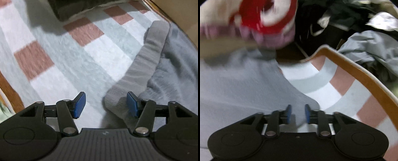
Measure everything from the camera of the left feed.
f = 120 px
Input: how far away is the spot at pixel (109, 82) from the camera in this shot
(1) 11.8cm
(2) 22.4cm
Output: 2
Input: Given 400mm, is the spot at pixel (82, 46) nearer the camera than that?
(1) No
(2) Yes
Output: 2
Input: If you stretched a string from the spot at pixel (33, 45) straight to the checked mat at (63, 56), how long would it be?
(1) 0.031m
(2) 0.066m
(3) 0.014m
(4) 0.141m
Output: 2
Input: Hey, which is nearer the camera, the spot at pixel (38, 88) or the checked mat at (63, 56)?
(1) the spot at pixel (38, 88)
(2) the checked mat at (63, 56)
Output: 1
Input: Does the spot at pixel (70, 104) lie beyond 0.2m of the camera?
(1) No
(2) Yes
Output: 1
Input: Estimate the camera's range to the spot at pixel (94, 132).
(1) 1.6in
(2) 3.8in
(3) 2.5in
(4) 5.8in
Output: 3
